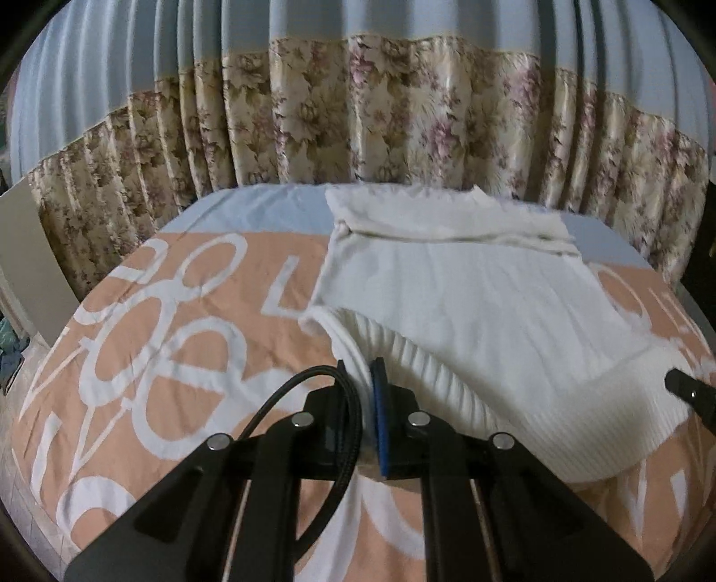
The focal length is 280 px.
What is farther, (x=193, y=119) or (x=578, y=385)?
(x=193, y=119)

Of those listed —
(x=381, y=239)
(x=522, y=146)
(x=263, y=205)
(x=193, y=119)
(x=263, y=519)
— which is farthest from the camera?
(x=193, y=119)

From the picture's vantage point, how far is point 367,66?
52.0cm

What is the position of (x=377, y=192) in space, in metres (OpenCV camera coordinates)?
(0.035, -0.187, 0.483)

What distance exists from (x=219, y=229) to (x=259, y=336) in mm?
270

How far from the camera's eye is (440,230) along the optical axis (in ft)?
1.19

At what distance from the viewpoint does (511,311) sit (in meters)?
0.24

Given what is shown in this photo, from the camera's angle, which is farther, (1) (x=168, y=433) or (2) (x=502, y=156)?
(2) (x=502, y=156)

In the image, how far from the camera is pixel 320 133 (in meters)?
0.70

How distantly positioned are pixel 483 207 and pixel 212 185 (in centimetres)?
77.7

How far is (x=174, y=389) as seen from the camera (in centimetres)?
18.2

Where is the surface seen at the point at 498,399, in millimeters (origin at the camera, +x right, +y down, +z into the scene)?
(101, 76, 172)

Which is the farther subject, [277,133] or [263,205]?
[277,133]

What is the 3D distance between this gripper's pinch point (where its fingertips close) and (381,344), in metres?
0.02

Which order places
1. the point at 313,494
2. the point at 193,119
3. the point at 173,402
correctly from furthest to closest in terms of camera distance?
the point at 193,119
the point at 173,402
the point at 313,494

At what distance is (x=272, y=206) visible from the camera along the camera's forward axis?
0.47m

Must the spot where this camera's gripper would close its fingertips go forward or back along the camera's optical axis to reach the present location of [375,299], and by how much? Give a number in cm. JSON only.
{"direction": "forward", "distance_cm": 13.3}

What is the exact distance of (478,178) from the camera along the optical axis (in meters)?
0.72

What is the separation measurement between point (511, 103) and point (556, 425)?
74.1 cm

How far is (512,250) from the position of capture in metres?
0.34

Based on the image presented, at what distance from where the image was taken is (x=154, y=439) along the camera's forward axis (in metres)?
0.14

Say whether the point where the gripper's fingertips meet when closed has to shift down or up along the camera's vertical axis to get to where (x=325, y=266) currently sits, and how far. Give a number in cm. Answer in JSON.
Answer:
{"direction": "up", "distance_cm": 6.6}

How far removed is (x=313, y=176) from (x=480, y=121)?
0.52 metres

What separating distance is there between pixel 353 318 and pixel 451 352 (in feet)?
0.34

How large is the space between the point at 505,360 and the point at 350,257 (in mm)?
203

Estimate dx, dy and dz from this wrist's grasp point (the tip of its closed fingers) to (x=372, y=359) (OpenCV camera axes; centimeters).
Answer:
(0.7, -0.3, 0.1)

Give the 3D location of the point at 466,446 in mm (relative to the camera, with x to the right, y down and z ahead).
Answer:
(34, 48, 73)
